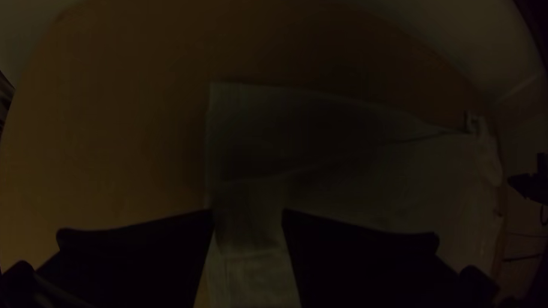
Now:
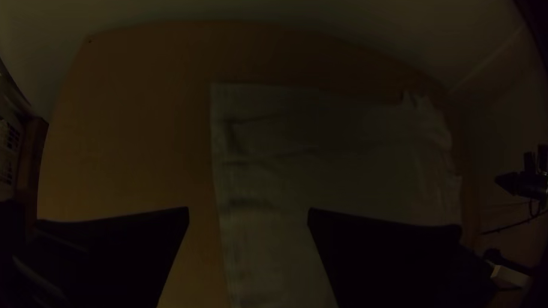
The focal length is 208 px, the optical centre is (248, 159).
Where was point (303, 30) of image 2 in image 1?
[357, 8]
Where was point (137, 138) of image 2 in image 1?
[81, 180]
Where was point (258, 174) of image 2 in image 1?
[286, 265]
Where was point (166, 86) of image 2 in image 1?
[133, 82]
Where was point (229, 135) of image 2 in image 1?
[239, 189]
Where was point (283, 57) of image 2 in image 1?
[337, 41]
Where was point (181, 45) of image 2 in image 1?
[171, 13]
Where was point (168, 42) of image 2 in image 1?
[152, 10]
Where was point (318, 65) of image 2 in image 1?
[384, 60]
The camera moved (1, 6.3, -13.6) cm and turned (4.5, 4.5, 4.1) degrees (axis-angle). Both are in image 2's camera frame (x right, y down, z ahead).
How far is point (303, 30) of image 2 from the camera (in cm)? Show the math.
In image 1: (357, 8)
Lens distortion: too large to triangulate
Estimated depth ≈ 38.8 cm
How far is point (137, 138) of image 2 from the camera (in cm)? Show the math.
In image 1: (81, 180)
Lens distortion: too large to triangulate
Estimated depth ≈ 24.6 cm
